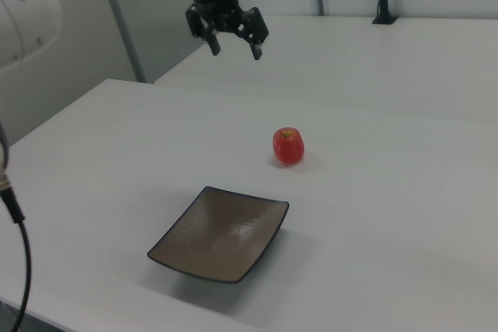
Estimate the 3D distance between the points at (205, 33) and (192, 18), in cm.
3.8
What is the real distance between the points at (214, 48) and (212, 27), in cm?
6.8
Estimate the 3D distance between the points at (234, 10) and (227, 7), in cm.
1.8
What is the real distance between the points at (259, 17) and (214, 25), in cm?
8.3
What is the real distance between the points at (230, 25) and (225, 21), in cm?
1.1
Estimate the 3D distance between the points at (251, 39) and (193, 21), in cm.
11.7
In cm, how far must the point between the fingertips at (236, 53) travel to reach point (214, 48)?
4.5
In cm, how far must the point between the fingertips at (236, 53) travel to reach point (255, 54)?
5.1
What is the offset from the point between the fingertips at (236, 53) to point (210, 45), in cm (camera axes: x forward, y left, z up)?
-0.5, 5.0, 1.6
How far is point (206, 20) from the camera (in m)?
0.94
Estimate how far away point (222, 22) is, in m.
0.92
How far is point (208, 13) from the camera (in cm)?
88.4
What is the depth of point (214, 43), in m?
1.00
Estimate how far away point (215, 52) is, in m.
1.00
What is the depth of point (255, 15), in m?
0.90
